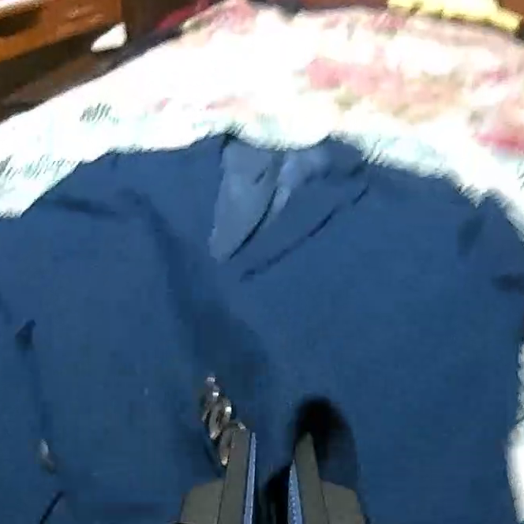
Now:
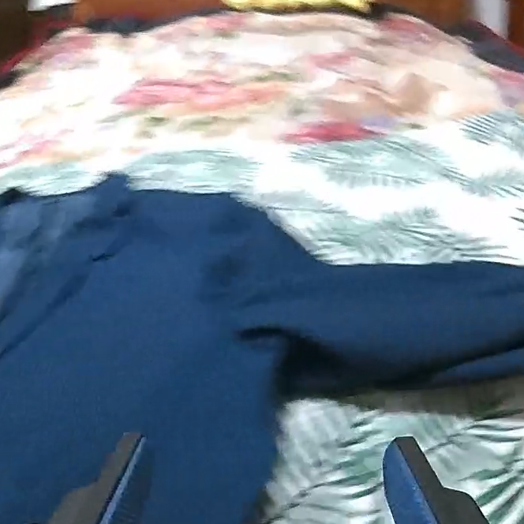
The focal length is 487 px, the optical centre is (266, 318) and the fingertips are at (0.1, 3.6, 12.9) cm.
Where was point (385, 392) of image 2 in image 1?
out of view
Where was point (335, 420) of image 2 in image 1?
out of view
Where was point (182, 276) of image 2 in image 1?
[431, 229]
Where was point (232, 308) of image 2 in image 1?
[482, 260]
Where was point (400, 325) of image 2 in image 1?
out of view
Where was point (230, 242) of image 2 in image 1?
[466, 212]
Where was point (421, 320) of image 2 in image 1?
out of view
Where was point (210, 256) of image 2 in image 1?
[453, 219]
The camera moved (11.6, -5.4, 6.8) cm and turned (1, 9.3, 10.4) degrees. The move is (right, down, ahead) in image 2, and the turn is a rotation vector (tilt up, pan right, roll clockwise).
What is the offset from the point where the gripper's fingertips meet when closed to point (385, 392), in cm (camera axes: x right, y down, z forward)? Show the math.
Same point in image 1: out of view, so can't triangulate
Estimated depth ≈ 25.8 cm
Right of the camera ≈ 6.5 cm
Down from the camera ≈ 4.0 cm
Offset = (right, down, depth) − fingertips = (6.5, 4.0, 25.8) − (0.1, 3.6, 12.9) = (6.4, 0.4, 12.9) cm
Between the fingers? no
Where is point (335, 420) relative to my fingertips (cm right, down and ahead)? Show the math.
Same point in image 1: out of view, so can't triangulate
Estimated depth ≈ 25.0 cm
Right of the camera ≈ 3.7 cm
Down from the camera ≈ 5.3 cm
Offset = (right, down, depth) − fingertips = (3.7, 5.3, 25.0) − (0.1, 3.6, 12.9) = (3.6, 1.7, 12.1) cm
Between the fingers? no
